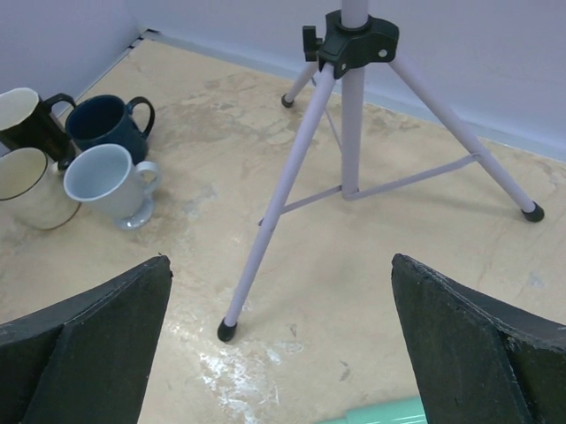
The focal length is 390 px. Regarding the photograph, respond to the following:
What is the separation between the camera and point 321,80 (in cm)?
29.2

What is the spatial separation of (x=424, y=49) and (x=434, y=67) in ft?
0.096

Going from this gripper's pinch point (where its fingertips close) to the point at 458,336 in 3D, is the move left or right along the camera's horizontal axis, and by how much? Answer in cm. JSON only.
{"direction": "right", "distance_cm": 4.5}

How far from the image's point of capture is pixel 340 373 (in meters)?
0.398

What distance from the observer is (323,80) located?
0.291m

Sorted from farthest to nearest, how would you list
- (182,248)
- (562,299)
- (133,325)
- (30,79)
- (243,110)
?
(30,79) > (243,110) > (182,248) > (562,299) > (133,325)

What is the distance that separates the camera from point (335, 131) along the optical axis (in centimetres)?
56.1

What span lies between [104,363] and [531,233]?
489mm

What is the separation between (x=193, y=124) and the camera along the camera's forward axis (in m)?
0.622

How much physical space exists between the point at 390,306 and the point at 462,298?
34.7 cm

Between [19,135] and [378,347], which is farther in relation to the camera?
[19,135]

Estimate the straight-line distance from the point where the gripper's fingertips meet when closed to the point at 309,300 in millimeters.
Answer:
307

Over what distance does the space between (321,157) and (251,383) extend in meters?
0.311

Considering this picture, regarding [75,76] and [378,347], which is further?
[75,76]

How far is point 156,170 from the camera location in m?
0.481

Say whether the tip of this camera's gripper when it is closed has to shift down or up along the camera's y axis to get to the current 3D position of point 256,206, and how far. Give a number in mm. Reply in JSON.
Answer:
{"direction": "up", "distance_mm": 36}

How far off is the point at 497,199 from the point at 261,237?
12.36 inches

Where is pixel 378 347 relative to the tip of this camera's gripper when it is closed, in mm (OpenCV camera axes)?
(103, 117, 259)

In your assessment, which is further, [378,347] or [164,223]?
[164,223]

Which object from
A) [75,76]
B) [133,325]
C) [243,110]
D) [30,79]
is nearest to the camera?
[133,325]

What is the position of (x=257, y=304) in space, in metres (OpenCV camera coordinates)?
(-0.030, 0.108, 0.449)

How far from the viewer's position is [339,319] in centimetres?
42.7

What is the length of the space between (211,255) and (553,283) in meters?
0.395

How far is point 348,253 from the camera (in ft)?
1.537

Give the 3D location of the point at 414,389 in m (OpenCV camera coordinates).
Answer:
(0.132, 0.178, 0.381)

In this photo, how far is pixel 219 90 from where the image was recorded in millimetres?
657

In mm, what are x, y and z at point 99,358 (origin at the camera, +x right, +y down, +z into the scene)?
(-45, 36, 92)
